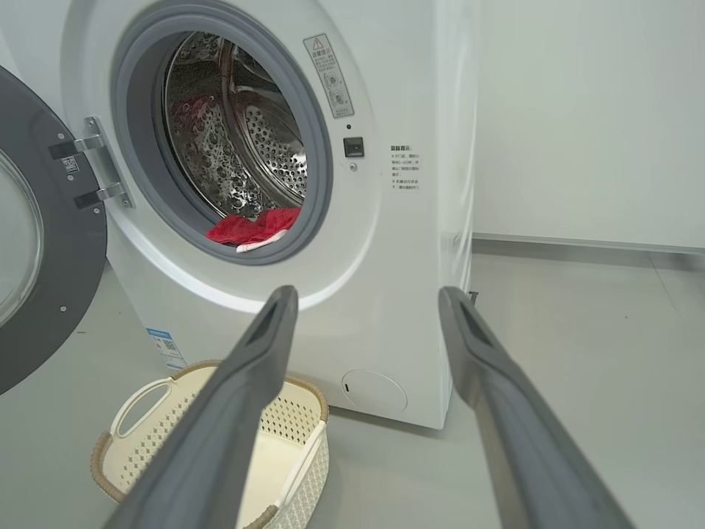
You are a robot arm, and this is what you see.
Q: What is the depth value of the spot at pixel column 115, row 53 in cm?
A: 43.6 cm
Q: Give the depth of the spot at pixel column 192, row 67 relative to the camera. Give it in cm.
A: 54.6 cm
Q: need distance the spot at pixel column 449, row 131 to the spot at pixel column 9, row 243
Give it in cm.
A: 52.2 cm
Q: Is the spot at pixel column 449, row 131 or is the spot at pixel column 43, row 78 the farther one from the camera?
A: The spot at pixel column 43, row 78
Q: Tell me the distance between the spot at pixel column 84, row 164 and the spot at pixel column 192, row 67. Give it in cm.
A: 21.0 cm
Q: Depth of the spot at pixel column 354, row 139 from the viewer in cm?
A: 38.2 cm
